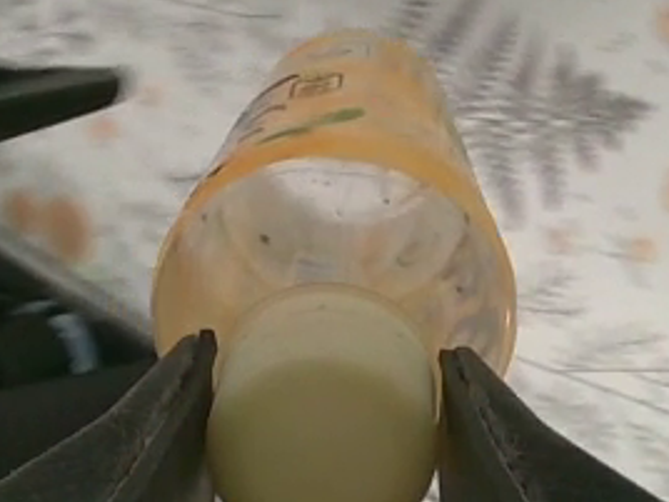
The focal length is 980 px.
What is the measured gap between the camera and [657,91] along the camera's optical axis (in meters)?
0.345

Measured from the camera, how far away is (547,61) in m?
0.366

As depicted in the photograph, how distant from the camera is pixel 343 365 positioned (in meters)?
0.127

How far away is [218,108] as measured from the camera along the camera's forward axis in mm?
465

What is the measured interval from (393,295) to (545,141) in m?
0.231

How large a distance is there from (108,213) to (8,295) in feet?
0.270

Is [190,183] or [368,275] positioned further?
[190,183]

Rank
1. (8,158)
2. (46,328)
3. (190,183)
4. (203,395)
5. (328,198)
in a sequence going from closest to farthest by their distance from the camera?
(203,395) < (328,198) < (190,183) < (46,328) < (8,158)

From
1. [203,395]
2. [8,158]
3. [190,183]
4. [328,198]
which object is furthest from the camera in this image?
[8,158]

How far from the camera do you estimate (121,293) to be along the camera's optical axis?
528mm

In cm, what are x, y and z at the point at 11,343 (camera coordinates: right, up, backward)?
(-16.0, -4.6, -48.7)

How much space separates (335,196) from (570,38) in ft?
0.759

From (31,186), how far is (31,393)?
0.315 meters

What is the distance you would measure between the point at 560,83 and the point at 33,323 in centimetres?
30.1

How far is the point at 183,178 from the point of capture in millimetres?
486

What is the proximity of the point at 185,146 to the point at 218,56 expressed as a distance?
1.93 inches

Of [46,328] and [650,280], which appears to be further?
[46,328]

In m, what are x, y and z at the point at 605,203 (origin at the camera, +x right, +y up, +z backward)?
(0.101, 0.018, -0.364)

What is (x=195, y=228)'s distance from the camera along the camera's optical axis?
16.2 centimetres

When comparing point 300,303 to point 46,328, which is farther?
point 46,328

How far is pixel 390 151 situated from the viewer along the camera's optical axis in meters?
0.160

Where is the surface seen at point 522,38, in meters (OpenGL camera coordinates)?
(0.071, 0.081, -0.371)

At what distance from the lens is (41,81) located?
0.739ft
